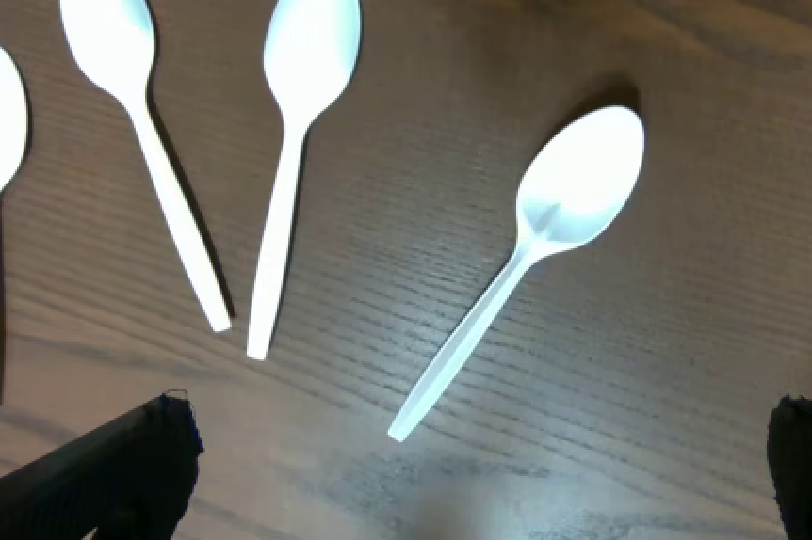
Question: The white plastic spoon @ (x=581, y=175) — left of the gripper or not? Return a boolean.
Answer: False

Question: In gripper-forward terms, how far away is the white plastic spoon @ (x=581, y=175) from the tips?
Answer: ~0.141 meters

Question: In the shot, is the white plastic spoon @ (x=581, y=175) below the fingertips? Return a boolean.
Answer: False

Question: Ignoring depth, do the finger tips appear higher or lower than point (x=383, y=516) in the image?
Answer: Higher

